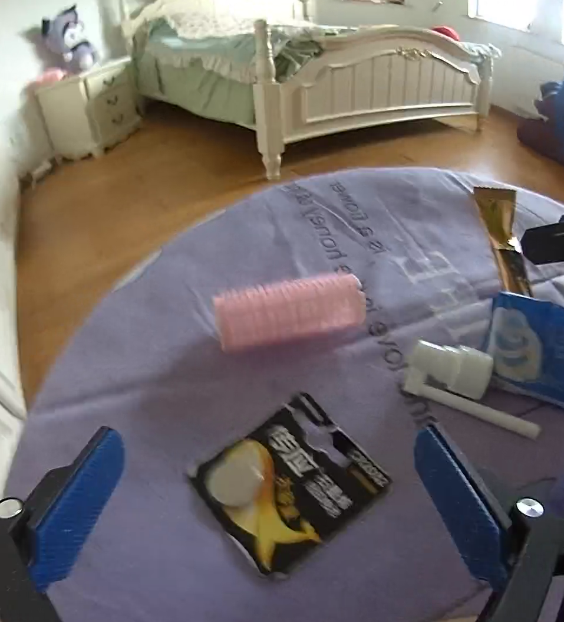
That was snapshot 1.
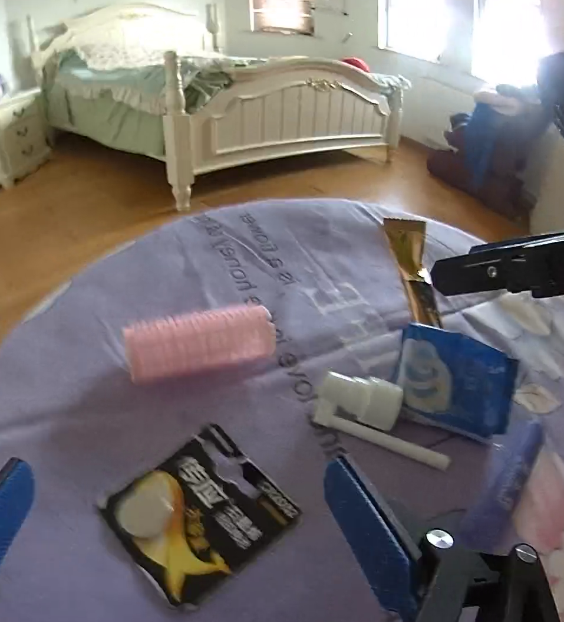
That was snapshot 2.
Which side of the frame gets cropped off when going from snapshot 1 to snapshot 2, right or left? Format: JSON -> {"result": "left"}
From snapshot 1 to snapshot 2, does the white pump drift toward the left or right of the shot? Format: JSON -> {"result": "left"}
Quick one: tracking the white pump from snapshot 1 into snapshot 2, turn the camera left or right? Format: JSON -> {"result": "left"}
